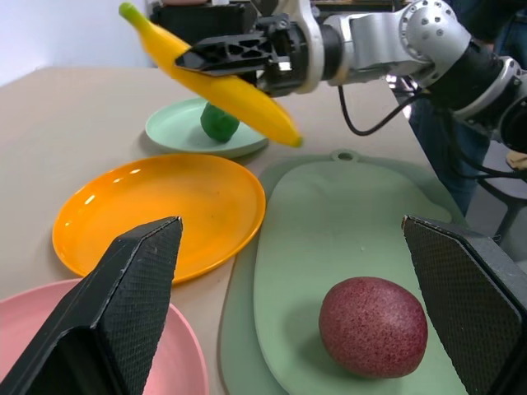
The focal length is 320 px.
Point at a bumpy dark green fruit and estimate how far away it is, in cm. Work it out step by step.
Position in the image: (220, 121)
Edge pixels: (201, 115), (233, 134)
Apparent span = √((233 − 201)² + (134 − 115)²) = 37 px
True span ≈ 5.0 cm
Depth = focal length × true span ÷ apparent span = 320 × 5.0 ÷ 37 = 43.2 cm
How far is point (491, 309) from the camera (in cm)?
6.3
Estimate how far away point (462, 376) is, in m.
0.07
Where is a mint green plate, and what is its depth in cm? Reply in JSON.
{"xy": [177, 132], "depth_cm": 47.1}
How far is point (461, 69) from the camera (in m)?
0.28
